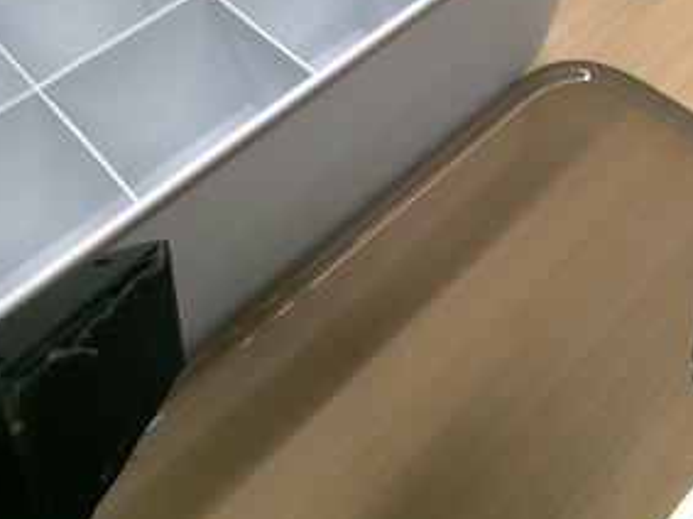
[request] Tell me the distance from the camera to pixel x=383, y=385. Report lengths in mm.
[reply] Around 170 millimetres
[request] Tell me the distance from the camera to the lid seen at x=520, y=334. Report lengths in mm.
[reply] Around 170 millimetres
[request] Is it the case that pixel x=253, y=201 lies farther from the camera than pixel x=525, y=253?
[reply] No
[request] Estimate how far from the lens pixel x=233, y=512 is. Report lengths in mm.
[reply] Around 160 millimetres
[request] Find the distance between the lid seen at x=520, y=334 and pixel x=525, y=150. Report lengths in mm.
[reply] Around 75 millimetres
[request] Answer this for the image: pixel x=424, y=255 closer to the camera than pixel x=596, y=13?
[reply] Yes
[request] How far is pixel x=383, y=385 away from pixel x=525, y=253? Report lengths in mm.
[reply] Around 68 millimetres
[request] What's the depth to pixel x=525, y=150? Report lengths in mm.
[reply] Around 201 millimetres
